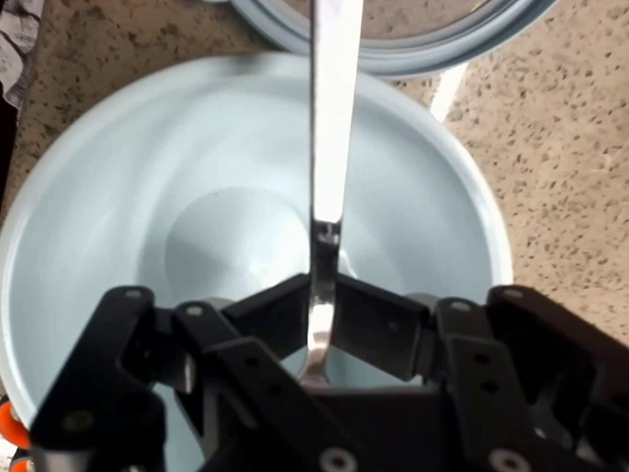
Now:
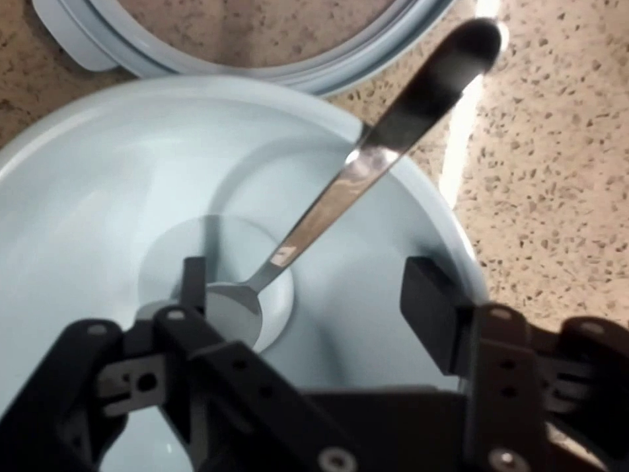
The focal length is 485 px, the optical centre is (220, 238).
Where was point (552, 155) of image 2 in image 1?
[571, 172]
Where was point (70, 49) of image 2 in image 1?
out of view
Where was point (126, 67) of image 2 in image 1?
[235, 6]
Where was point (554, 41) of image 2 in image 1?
[597, 74]
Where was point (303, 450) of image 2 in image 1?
on the gripper
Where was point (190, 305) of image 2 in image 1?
on the gripper
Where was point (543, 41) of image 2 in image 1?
[589, 72]
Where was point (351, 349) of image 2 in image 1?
hidden
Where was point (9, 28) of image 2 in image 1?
out of view
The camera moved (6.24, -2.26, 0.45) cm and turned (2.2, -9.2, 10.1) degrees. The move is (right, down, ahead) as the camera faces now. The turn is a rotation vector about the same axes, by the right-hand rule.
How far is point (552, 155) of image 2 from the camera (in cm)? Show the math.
In image 1: (571, 172)
Lens distortion: small
Corrected for the turn = (571, 172) rotated by (-2.2, 9.2, -10.1) degrees = (684, 107)
Disparity in x = 684 - 552 = 132 px
Pixels from centre = 684 - 220 = 464 px
Depth = (focal length * move right - pixels from centre * move ahead) / disparity = (485 * 6.24 - 464 * 0.45) / 132 = (3026.4 - 208.8) / 132 = 2817.6 / 132 = 21.3 cm
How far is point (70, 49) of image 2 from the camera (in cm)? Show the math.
In image 1: out of view, so can't triangulate
Depth: about 20.5 cm
